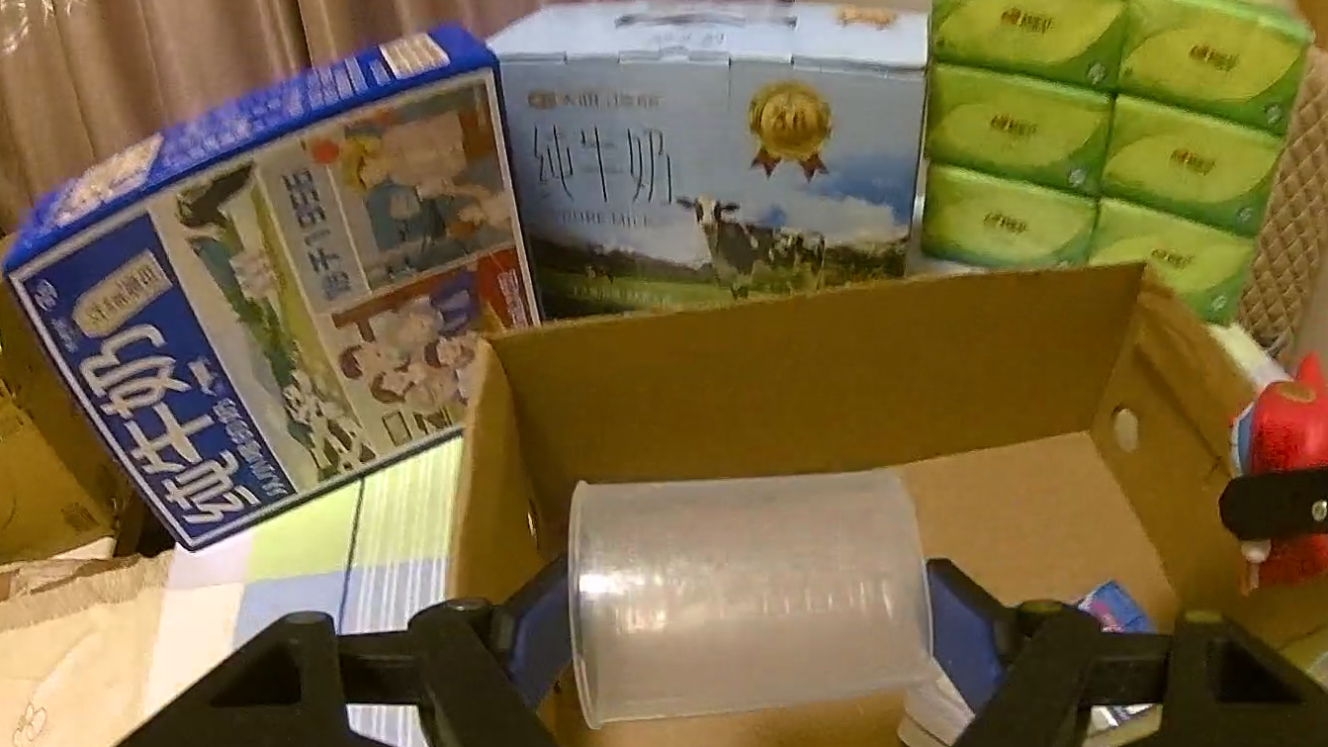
Okay, and how long is the translucent plastic measuring cup? 6.8 centimetres or so.
Estimate the true distance between the translucent plastic measuring cup at [746, 602] and the open brown cardboard box at [818, 369]. The distance is about 22.5 centimetres.
Could you estimate how far the open brown cardboard box is from the camera? The depth is 35.0 centimetres.
Which of these two is further from the camera: the cow, the dark blue milk carton case? It would be the cow.
how far is it the cow at [737, 241] to the dark blue milk carton case at [274, 280] Just about 26.7 centimetres.
